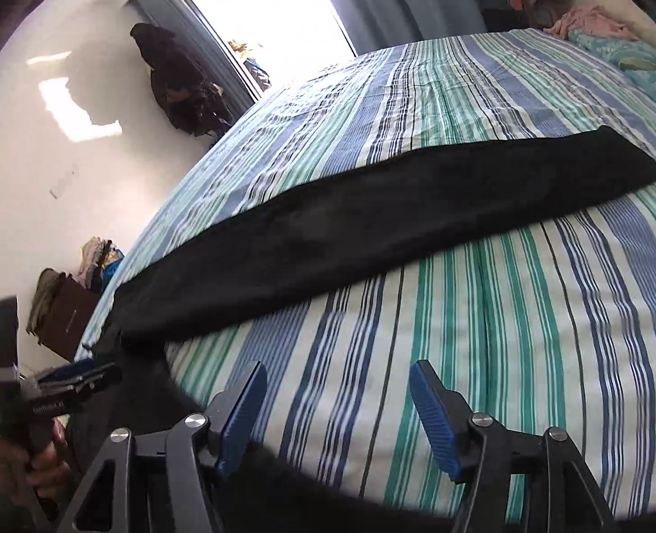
Tell me the distance between the camera and pixel (210,156). (in centimeters) Return JSON. -> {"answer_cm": 86.1}
Estimate depth: pixel (168,325). (in centimeters) Return JSON. -> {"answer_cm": 25.5}
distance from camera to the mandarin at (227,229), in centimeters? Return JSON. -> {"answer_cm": null}
From pixel (534,163), how far is the striped bedsheet at (513,322), in centimeters? Return JSON. -> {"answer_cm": 18.9}
